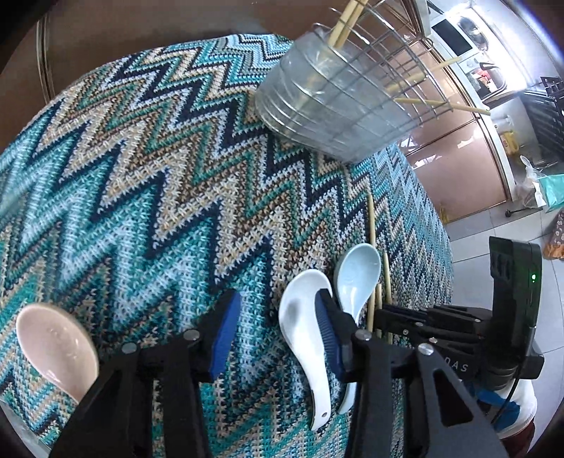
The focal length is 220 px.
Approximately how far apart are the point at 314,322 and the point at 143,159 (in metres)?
0.153

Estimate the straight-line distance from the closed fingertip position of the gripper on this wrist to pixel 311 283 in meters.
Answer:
0.022

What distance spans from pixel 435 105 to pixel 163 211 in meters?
0.235

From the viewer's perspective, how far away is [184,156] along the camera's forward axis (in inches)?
4.93

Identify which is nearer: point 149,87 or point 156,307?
point 156,307

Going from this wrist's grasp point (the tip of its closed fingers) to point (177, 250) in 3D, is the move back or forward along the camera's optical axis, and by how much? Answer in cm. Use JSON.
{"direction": "back", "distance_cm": 2.0}

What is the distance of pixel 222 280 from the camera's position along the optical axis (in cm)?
12.0

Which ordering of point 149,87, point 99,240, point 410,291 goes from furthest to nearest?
point 410,291
point 149,87
point 99,240

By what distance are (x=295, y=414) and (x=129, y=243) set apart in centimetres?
15.5

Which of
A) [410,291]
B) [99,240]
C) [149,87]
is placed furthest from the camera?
[410,291]

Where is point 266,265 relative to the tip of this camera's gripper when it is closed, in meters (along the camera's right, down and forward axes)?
(-0.007, -0.017, 0.007)

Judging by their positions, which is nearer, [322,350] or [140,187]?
[140,187]

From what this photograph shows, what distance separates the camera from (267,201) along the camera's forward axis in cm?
15.1

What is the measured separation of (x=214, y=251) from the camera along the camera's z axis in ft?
0.400

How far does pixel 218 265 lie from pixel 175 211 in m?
0.040

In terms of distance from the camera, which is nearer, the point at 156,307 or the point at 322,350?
the point at 156,307

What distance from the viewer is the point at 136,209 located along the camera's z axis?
102mm

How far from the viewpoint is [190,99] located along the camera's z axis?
0.447 feet

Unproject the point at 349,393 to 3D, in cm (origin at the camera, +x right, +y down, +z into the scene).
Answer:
(5.6, 12.5, 13.3)

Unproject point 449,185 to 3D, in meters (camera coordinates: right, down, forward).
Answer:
(0.877, -0.268, 0.834)

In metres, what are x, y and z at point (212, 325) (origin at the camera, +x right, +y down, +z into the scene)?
(-0.028, 0.037, 0.083)

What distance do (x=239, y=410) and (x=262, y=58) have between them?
349mm

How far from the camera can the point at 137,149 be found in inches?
4.22

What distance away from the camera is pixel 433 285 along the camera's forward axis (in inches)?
10.98

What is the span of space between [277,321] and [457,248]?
113.0 centimetres

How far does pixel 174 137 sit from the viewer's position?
0.123 metres

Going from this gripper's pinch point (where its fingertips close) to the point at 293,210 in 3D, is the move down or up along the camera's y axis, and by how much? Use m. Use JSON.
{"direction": "up", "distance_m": 0.055}
